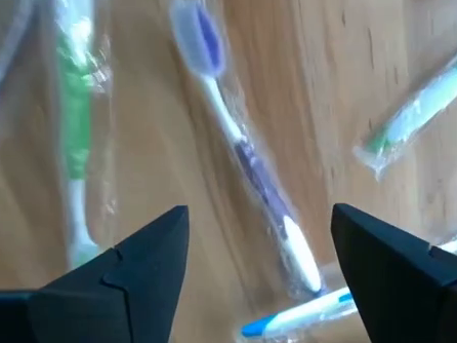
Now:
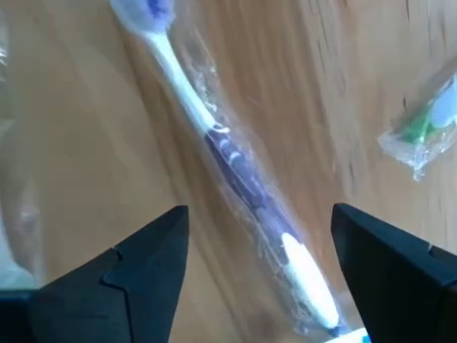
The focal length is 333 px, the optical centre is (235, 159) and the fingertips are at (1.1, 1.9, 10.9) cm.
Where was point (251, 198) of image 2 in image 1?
[264, 190]
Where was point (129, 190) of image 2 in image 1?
[175, 182]
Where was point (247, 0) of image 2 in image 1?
[268, 55]
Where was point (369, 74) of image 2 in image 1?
[346, 104]
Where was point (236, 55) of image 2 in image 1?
[258, 90]
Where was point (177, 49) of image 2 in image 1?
[221, 87]
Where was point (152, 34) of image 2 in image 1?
[208, 77]
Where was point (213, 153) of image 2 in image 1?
[239, 158]
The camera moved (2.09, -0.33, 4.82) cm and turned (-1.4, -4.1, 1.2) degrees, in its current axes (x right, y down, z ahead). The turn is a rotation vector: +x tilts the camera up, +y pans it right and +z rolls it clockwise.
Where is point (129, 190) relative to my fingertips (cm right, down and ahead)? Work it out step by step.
Same point in image 1: (175, 182)
Lens distortion: small
Corrected for the turn = (175, 182) rotated by (1.4, 4.1, -1.2) degrees = (200, 175)
Parallax in x = 200 - 129 = 71 px
Pixels from centre = 200 - 235 = -35 px
Depth = (focal length * move right - pixels from centre * move ahead) / parallax = (333 * 2.09 - (-35) * 4.82) / 71 = (695.97 - (-168.7)) / 71 = 864.67 / 71 = 12.2 cm
Right of the camera = (x - centre x) * depth / focal length = (129 - 235) * 12.2 / 333 = -3.9 cm
Down from the camera = (y - centre y) * depth / focal length = (190 - 159) * 12.2 / 333 = 1.1 cm
Offset = (right, down, depth) - fingertips = (-3.9, 1.1, 12.2) - (1.1, 1.9, 10.9) = (-5.0, -0.8, 1.3) cm
Between the fingers? maybe
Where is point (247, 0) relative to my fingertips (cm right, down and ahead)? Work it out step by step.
Same point in image 1: (268, 55)
Lens distortion: small
Corrected for the turn = (268, 55) rotated by (1.4, 4.1, -1.2) degrees = (290, 44)
Parallax in y = 44 - 0 = 44 px
Pixels from centre = 44 - 159 = -115 px
Depth = (focal length * move down - pixels from centre * move ahead) / parallax = (333 * (-0.33) - (-115) * 4.82) / 44 = (-109.89 - (-554.3)) / 44 = 444.41 / 44 = 10.1 cm
Right of the camera = (x - centre x) * depth / focal length = (247 - 235) * 10.1 / 333 = 0.4 cm
Down from the camera = (y - centre y) * depth / focal length = (0 - 159) * 10.1 / 333 = -4.8 cm
Offset = (right, down, depth) - fingertips = (0.4, -4.8, 10.1) - (1.1, 1.9, 10.9) = (-0.7, -6.7, -0.8) cm
Between the fingers? no
